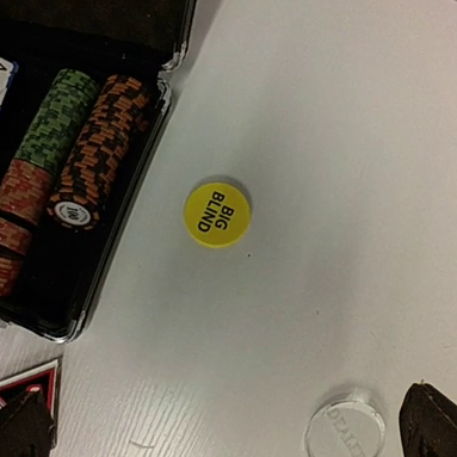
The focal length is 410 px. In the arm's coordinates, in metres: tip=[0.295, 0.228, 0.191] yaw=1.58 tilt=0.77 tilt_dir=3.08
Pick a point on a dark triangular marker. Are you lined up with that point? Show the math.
Dark triangular marker: at (42, 377)
Where the gripper would land if lowered straight down: (207, 365)
Error right in the image ~ -0.122 m
Error up in the image ~ -0.013 m
Image right, in the arm's axes = (cos(yaw), sin(yaw)) = (cos(1.58), sin(1.58)) = (-0.009, 1.000)
Image up, in the arm's axes = (-sin(yaw), cos(yaw)) = (-1.000, -0.009)
Move = error right * image right + error up * image up = -0.122 * (-0.009, 1.000) + (-0.013) * (-1.000, -0.009) = (0.014, -0.122) m
Target = tip + move = (0.295, 0.228) + (0.014, -0.122) = (0.309, 0.106) m
Distance to move = sqrt(0.014**2 + (-0.122)**2) = 0.123 m
Lined up (within 0.02 m)? 0.123 >= 0.02, so no
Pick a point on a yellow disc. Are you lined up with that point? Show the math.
Yellow disc: at (217, 210)
Where the gripper would land if lowered straight down: (207, 365)
Error right in the image ~ 0.009 m
Error up in the image ~ 0.114 m
Image right, in the arm's axes = (cos(yaw), sin(yaw)) = (cos(1.58), sin(1.58)) = (-0.009, 1.000)
Image up, in the arm's axes = (-sin(yaw), cos(yaw)) = (-1.000, -0.009)
Move = error right * image right + error up * image up = 0.009 * (-0.009, 1.000) + 0.114 * (-1.000, -0.009) = (-0.114, 0.008) m
Target = tip + move = (0.295, 0.228) + (-0.114, 0.008) = (0.181, 0.236) m
Distance to move = sqrt((-0.114)**2 + 0.008**2) = 0.114 m
Lined up (within 0.02 m)? 0.114 >= 0.02, so no
